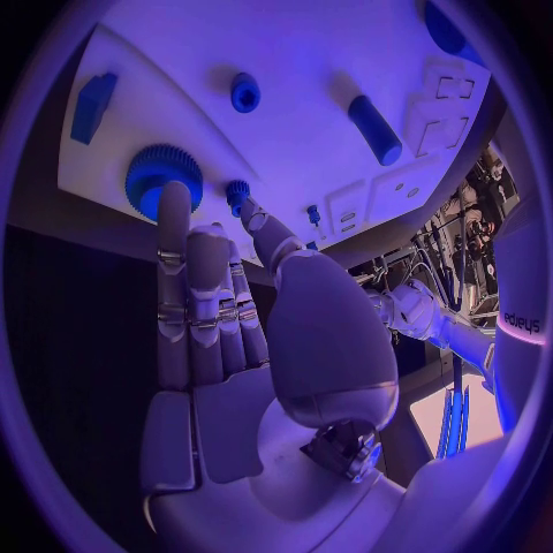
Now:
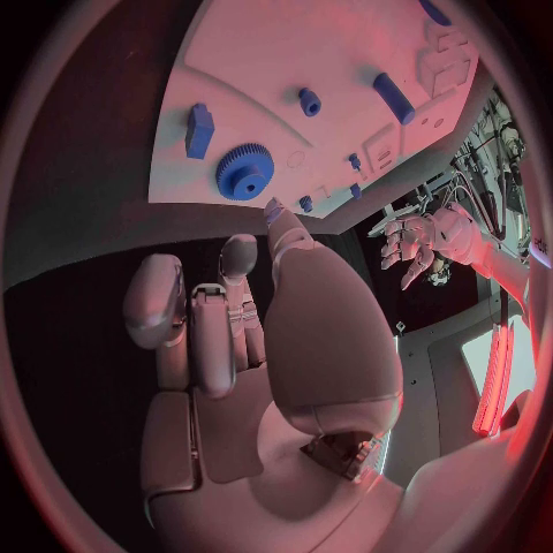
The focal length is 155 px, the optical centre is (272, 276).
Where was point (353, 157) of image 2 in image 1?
[312, 209]
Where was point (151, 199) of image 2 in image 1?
[60, 185]
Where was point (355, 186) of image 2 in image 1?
[312, 244]
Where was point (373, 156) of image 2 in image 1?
[336, 214]
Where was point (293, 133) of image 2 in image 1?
[231, 148]
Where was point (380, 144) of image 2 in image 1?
[346, 201]
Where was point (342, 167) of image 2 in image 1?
[298, 218]
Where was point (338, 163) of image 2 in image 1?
[293, 211]
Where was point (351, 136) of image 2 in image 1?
[313, 180]
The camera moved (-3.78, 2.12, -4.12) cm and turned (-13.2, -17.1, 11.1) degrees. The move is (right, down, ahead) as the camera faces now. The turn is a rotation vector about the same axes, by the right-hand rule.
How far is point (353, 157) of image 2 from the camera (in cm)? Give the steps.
Match in image 1: (312, 209)
Lens distortion: too large to triangulate
Depth by eye ≈ 18.2 cm
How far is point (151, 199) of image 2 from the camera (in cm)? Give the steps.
Match in image 1: (60, 185)
Lens distortion: too large to triangulate
Depth by eye ≈ 11.9 cm
